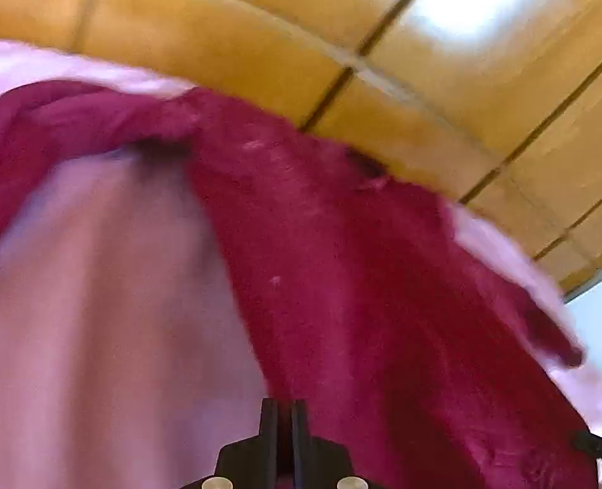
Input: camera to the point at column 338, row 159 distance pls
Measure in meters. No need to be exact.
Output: 0.50 m.
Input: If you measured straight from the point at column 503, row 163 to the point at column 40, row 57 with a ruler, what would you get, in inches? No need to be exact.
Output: 31 in.
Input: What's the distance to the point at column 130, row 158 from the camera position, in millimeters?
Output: 293 mm.
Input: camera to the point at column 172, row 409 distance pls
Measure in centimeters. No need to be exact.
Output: 18 cm.
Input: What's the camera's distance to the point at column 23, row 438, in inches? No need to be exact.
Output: 5 in.
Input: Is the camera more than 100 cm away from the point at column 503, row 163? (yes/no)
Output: No.
